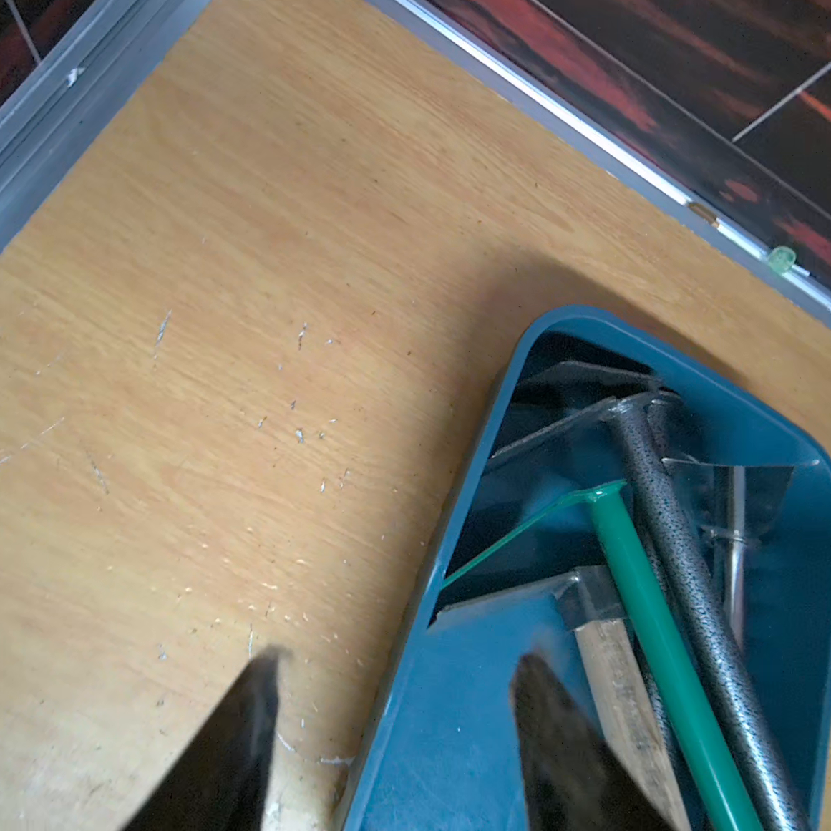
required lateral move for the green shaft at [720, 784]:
Right
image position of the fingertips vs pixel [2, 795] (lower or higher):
Higher
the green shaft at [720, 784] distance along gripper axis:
7.3 centimetres
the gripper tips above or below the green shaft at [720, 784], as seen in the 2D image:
Above
